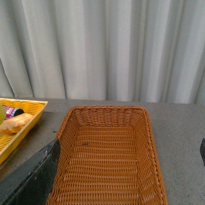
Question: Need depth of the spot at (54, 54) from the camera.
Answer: 25.6 inches

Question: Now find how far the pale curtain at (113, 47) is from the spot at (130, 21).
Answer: 4.3 inches

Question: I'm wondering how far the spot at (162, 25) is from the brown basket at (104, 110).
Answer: 13.7 inches

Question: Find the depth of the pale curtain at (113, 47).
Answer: 24.8 inches

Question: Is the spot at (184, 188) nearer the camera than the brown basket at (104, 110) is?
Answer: yes

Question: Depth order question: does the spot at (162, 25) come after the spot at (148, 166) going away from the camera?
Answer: yes

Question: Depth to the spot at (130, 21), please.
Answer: 22.1 inches

